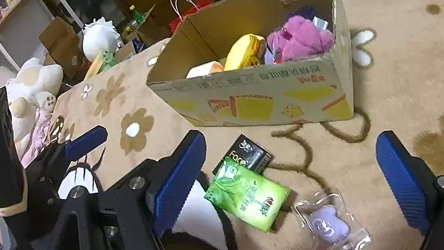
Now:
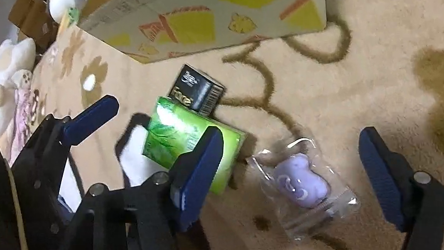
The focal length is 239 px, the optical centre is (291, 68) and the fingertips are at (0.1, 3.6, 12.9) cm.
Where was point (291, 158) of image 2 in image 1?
[323, 208]
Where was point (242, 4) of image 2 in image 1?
[297, 98]
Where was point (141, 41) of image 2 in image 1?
[204, 110]
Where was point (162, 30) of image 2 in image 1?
[227, 106]
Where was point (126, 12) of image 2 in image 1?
[202, 88]
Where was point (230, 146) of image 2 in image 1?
[278, 199]
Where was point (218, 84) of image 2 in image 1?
[269, 152]
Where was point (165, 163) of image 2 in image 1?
[225, 206]
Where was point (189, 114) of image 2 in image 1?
[250, 172]
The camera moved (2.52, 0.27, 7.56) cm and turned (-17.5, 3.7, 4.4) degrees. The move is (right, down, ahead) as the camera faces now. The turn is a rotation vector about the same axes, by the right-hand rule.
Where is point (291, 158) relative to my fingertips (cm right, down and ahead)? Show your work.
Match in image 1: (323, 208)
Lens distortion: too large to triangulate
Depth ≈ 16.5 cm
Right of the camera ≈ 0.0 cm
Down from the camera ≈ 6.6 cm
Offset = (right, down, depth) - fingertips = (0.0, 6.6, 16.5) - (0.1, 3.6, 12.9) = (-0.1, 3.0, 3.6) cm
Is that point where the fingertips would close? no
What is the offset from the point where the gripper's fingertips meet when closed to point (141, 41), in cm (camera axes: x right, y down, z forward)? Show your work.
Match in image 1: (204, 110)
Lens distortion: too large to triangulate
Depth ≈ 21.1 cm
Right of the camera ≈ -15.6 cm
Down from the camera ≈ -2.7 cm
Offset = (right, down, depth) - fingertips = (-15.6, -2.7, 21.1) - (0.1, 3.6, 12.9) = (-15.7, -6.3, 8.2) cm
Is that point where the fingertips would close? no
